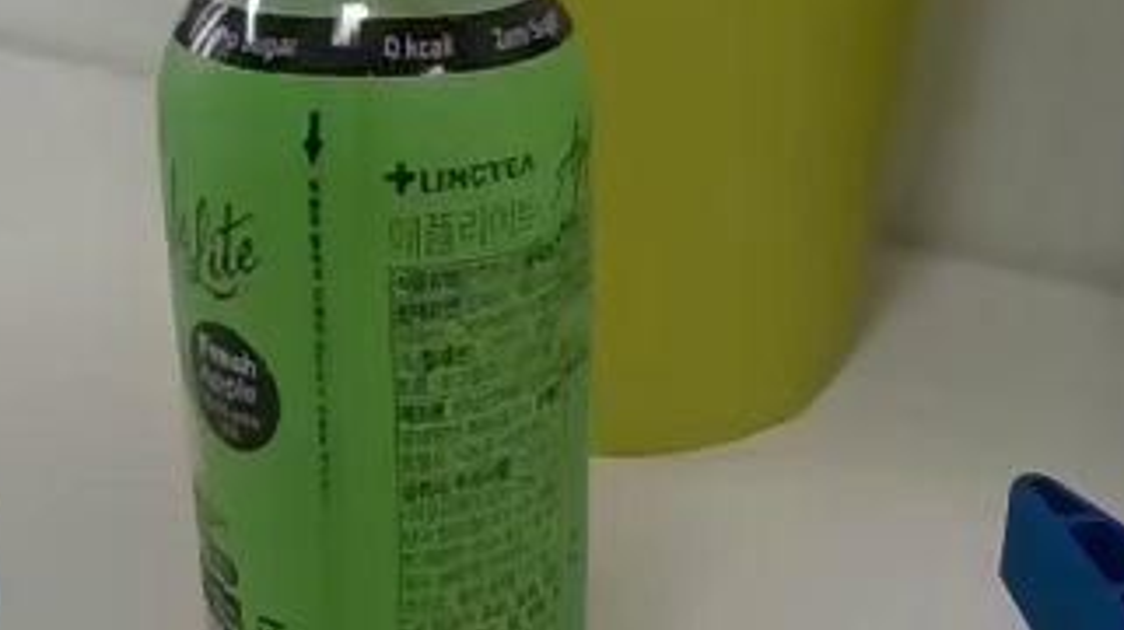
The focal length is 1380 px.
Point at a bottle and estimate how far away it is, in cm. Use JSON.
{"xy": [379, 211], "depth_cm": 17.5}
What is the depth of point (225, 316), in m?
0.187
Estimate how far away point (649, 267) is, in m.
0.357
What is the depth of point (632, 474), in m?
0.373
